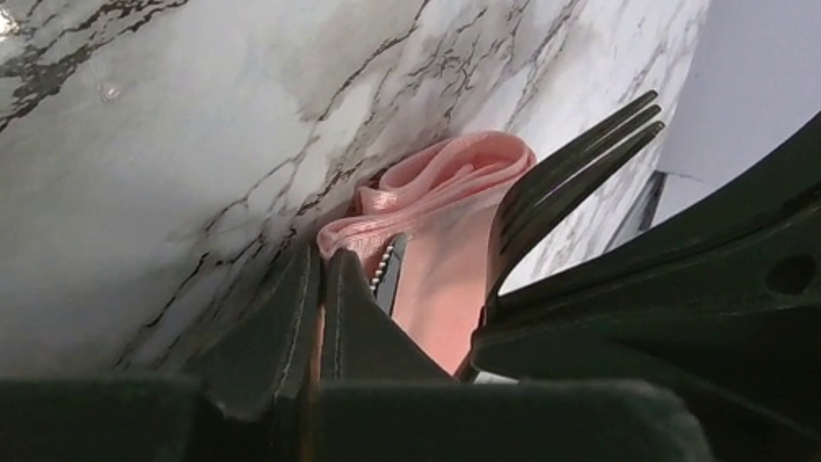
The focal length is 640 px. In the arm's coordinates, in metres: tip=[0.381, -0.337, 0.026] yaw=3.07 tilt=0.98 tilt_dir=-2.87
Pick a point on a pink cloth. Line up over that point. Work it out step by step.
Pink cloth: pixel (441, 195)
Going straight down, the gripper lands at: (309, 251)
Offset right in the picture ≈ 0.038 m
Offset up in the picture ≈ 0.001 m
Picture right, in the arm's axes = (cos(yaw), sin(yaw)) = (cos(3.07), sin(3.07)) = (-0.997, 0.072)
Picture up, in the arm's axes = (-sin(yaw), cos(yaw)) = (-0.072, -0.997)
Move = offset right · picture right + offset up · picture up = 0.038 · (-0.997, 0.072) + 0.001 · (-0.072, -0.997) = (-0.038, 0.002) m
Goal = tip + move = (0.381, -0.337) + (-0.038, 0.002) = (0.343, -0.335) m
Length of the move = √((-0.038)² + 0.002²) = 0.038 m
Lined up before moving (within 0.02 m)? 0.038 ≥ 0.02, so no
